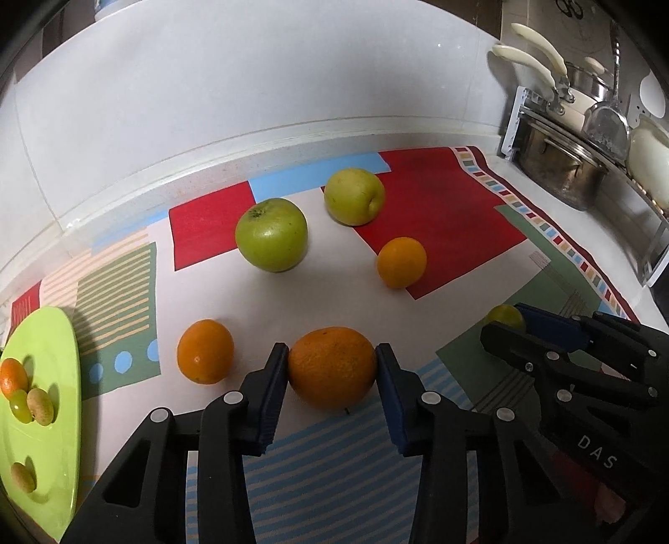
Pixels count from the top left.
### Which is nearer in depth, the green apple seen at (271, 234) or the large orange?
large orange

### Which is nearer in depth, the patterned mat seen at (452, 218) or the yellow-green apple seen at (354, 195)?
yellow-green apple

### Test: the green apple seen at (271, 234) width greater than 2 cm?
yes

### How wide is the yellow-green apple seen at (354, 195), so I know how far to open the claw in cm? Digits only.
4.9

